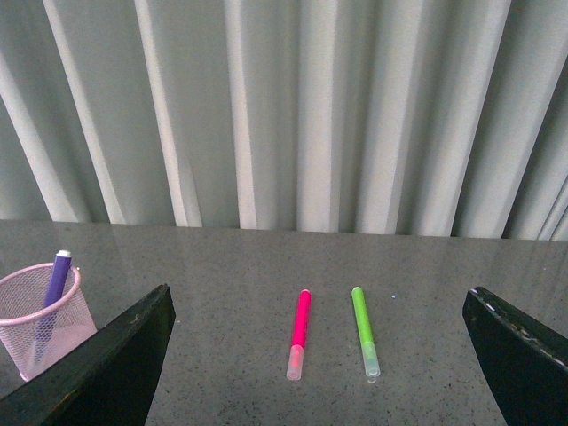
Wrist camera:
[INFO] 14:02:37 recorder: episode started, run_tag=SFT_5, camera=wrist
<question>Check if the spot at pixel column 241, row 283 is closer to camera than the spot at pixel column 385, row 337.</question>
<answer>No</answer>
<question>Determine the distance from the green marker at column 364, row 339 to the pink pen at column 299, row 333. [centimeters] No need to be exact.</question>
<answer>8cm</answer>
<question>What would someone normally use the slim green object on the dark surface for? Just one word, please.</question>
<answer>Writing</answer>
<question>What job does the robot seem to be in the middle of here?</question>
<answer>Putting markers away</answer>
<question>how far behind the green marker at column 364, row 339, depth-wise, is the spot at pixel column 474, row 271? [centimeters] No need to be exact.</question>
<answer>14cm</answer>
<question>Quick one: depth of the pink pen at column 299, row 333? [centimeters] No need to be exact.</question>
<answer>42cm</answer>
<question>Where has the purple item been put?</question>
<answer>In the pink mesh cup</answer>
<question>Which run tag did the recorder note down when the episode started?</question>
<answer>SFT_5</answer>
